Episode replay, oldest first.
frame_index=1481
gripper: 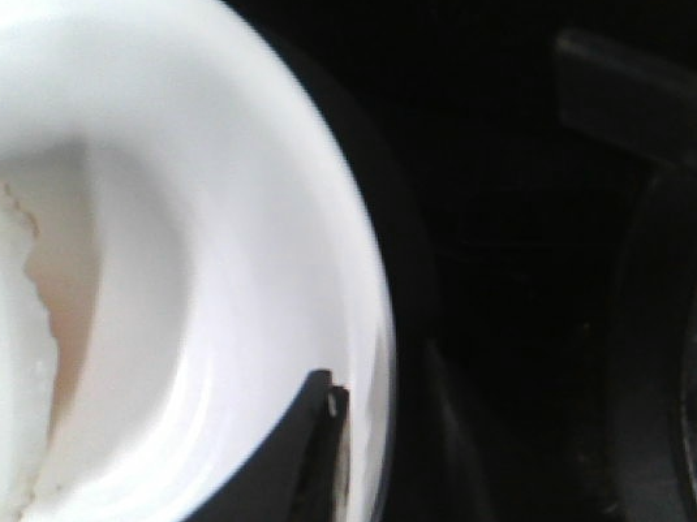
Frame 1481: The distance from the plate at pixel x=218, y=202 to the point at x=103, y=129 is 0.032 metres.
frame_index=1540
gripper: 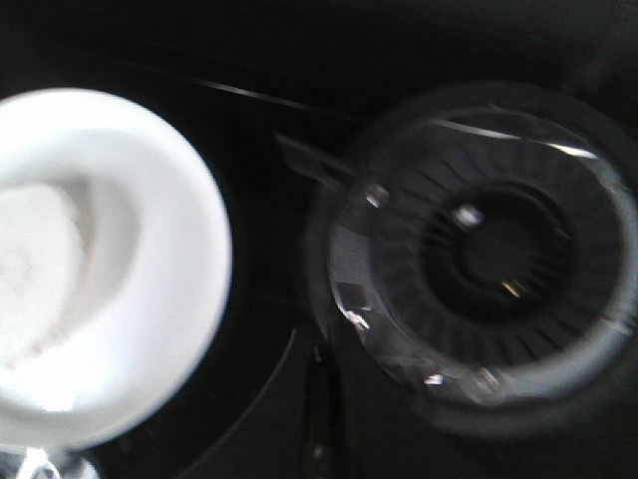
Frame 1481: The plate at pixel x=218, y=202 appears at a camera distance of 0.137 metres.
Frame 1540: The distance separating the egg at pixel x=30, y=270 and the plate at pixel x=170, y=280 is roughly 0.067 metres.
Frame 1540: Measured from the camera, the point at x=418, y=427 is 0.068 metres away.
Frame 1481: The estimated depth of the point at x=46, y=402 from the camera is 0.145 metres.
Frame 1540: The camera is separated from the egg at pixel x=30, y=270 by 0.245 metres.
